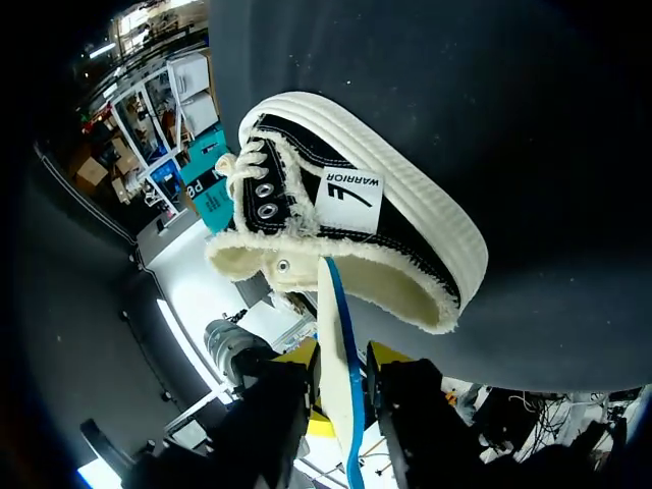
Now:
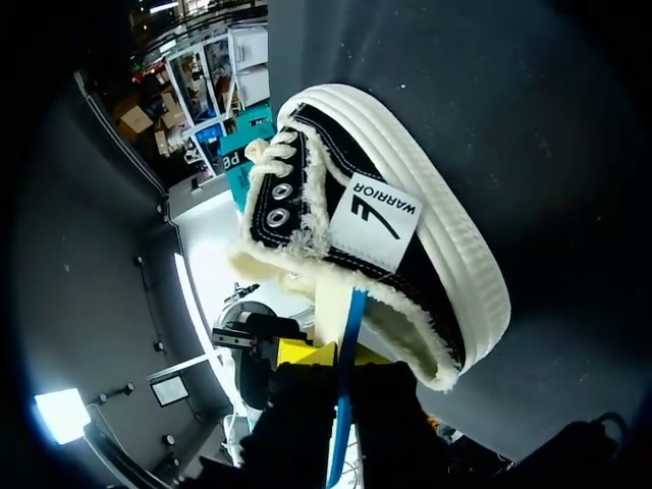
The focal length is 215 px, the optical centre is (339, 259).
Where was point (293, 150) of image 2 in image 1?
[265, 155]
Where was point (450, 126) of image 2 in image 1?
[394, 107]
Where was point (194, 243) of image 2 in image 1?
[173, 285]
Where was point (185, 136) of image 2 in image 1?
[141, 178]
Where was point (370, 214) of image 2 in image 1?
[344, 194]
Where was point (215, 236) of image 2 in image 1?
[192, 273]
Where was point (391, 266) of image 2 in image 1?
[371, 229]
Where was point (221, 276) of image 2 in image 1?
[208, 309]
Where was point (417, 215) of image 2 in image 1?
[381, 185]
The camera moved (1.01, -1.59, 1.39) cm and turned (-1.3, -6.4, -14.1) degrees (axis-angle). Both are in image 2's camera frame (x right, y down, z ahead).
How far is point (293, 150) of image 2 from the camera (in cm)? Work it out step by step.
Same point in image 1: (265, 155)
Lens distortion: too large to triangulate
Depth ≈ 12.1 cm
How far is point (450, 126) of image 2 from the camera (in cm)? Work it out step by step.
Same point in image 1: (394, 107)
Lens distortion: too large to triangulate
Depth ≈ 8.0 cm
